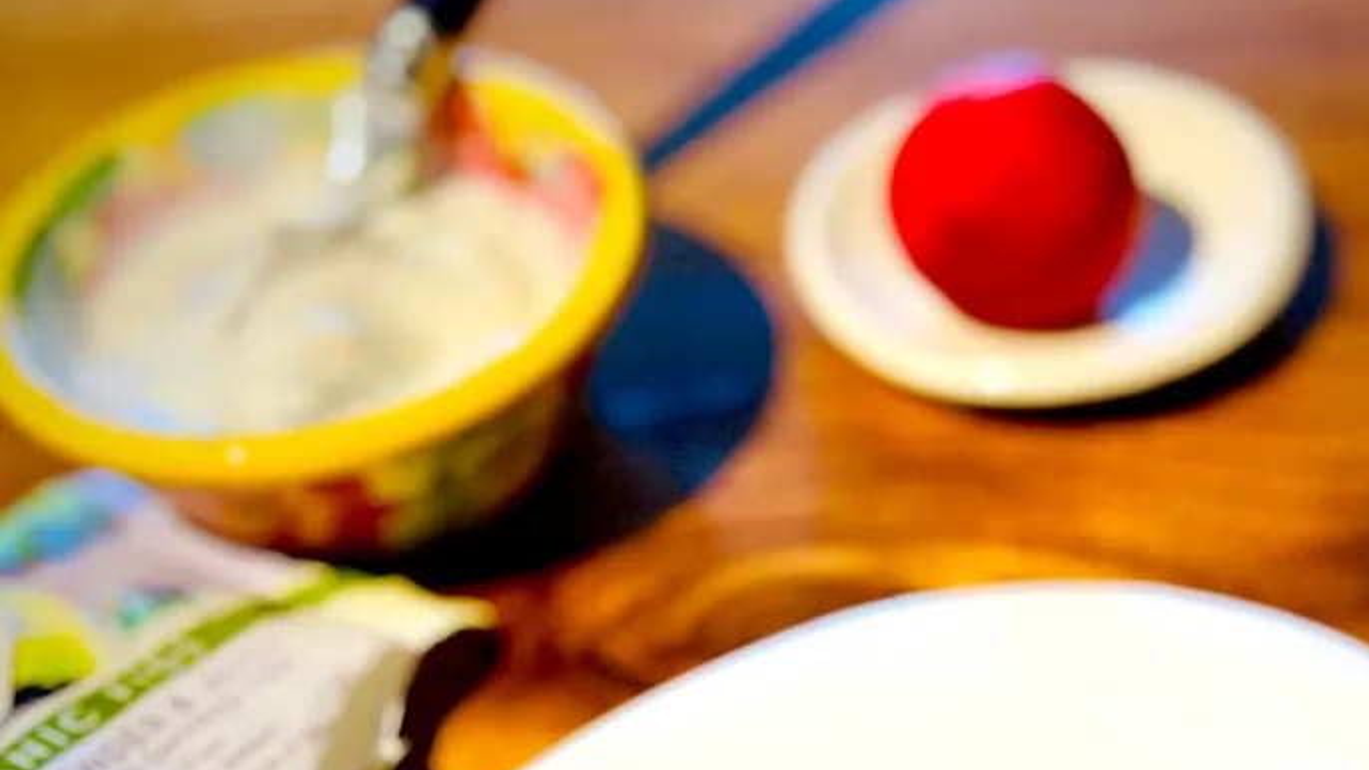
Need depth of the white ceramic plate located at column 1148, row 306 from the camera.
Around 565 millimetres.

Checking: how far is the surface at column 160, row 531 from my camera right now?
Around 521 millimetres.

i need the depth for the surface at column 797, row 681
Around 485 millimetres.

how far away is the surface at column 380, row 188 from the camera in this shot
Around 554 millimetres.

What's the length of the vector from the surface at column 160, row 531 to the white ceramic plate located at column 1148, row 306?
Around 200 millimetres.

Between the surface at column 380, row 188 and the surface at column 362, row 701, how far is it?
Around 122 millimetres.

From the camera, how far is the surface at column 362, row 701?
Around 492 millimetres.

